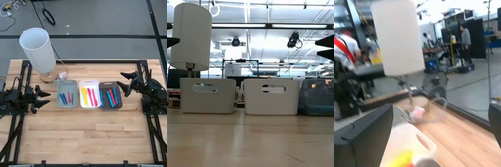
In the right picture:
The yellow marker at (402, 159), left or right of the fingertips, and how much in inches? left: 2.8 inches
For the yellow marker at (402, 159), give the up-or-down offset from the gripper's boresight in the wrist image. Measure in inches. down: 9.1 inches
How far is the yellow marker at (402, 159) in front of your fingers, counting only the gripper's forward direction in inches? around 6.7 inches
